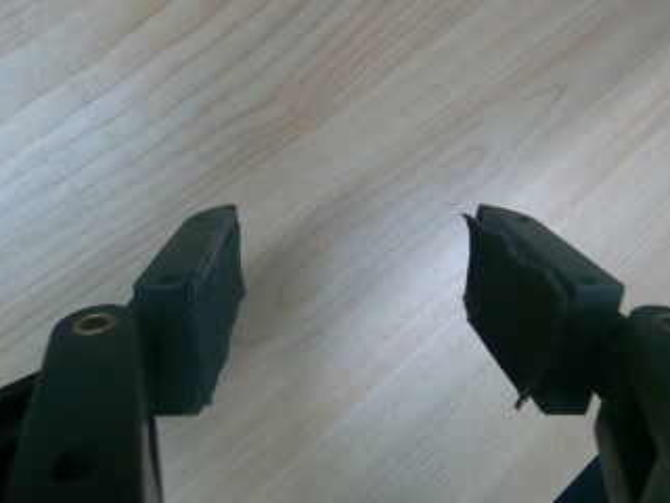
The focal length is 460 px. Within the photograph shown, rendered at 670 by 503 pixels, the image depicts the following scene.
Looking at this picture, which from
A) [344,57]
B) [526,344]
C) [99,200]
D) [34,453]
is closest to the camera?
[34,453]

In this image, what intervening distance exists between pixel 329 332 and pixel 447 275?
52mm

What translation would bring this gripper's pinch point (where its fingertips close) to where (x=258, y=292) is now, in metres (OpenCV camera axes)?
(-0.030, 0.019, 0.058)

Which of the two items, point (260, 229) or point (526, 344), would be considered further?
point (260, 229)

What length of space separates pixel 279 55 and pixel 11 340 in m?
0.139

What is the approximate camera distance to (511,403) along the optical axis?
180 millimetres

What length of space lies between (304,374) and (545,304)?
0.339 feet

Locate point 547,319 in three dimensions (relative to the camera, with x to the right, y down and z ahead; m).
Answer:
(0.038, 0.012, 0.082)

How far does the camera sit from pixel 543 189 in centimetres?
19.2

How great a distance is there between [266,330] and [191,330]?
0.088 m

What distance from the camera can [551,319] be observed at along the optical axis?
0.265 feet

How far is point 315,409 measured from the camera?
0.166 metres

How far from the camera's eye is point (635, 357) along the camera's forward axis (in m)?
0.069

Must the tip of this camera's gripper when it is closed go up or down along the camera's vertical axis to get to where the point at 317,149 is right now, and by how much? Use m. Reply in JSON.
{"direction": "up", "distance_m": 0.034}

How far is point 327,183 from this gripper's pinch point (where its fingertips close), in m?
0.070

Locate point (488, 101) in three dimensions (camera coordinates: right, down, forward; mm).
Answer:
(64, -63, 191)

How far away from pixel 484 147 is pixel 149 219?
0.441ft

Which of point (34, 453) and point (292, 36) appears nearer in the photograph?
point (34, 453)

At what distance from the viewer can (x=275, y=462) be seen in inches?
6.35

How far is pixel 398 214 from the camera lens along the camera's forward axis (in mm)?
179

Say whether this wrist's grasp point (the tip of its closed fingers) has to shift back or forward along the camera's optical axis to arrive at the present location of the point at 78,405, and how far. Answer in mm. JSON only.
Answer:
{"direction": "back", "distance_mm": 50}

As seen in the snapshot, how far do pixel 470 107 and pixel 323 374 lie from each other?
0.122 meters

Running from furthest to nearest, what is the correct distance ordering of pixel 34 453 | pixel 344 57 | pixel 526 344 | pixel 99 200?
pixel 344 57 → pixel 99 200 → pixel 526 344 → pixel 34 453

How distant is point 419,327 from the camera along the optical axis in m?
0.176

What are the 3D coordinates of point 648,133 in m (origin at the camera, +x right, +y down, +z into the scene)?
(0.140, -0.053, 0.205)

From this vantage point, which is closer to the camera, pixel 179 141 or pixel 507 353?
pixel 507 353

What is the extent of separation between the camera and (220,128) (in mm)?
168
